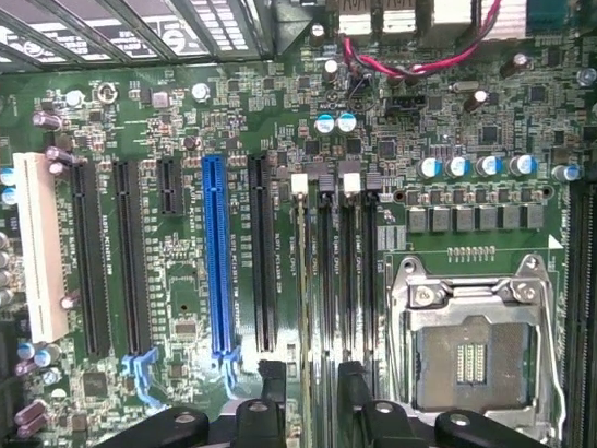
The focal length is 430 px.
Given pixel (x=315, y=2) and the CPU socket at (x=473, y=352), return the one farther from the camera.
CPU socket at (x=473, y=352)
Report the depth value at pixel (x=296, y=26). (in inches) No need to be exact. Leave out the unit.
7
Camera-to-pixel (x=152, y=125) range? (in inches) No need to be exact. Leave out the unit.
8
the depth at pixel (x=72, y=183)? (in inches) No need to be exact. Leave out the unit.
8
The CPU socket at (x=473, y=352) to pixel (x=528, y=215), how far? (in inches) No need to be exact. Leave out the unit.
3
How far back from the lens is pixel (x=528, y=215)? (in inches) No need to be exact. Leave out the unit.
8
For this image, determine the depth of pixel (x=322, y=252). (in inches) No need to be exact. Leave out the unit.
8
